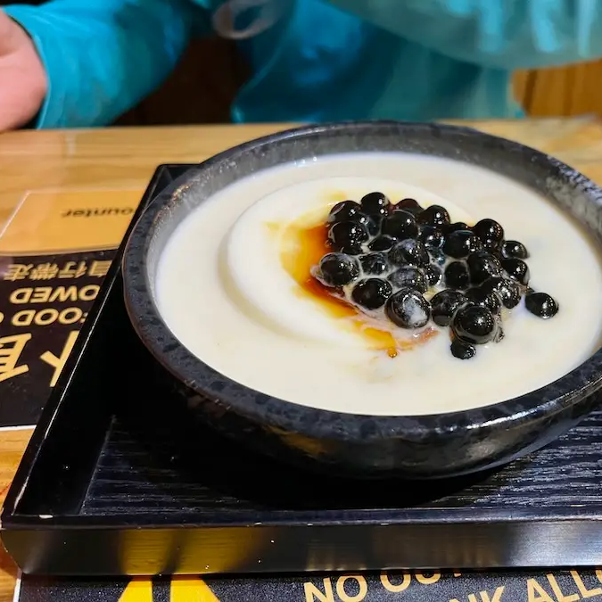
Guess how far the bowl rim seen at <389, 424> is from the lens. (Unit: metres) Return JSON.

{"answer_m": 0.270}

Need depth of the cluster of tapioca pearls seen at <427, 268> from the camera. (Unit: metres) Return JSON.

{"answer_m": 0.337}

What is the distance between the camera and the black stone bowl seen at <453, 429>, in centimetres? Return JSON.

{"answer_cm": 27.0}

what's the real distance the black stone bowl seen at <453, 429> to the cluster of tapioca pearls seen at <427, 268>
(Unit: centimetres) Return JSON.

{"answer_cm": 8.1}

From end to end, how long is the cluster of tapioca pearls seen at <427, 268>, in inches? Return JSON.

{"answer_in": 3.2}

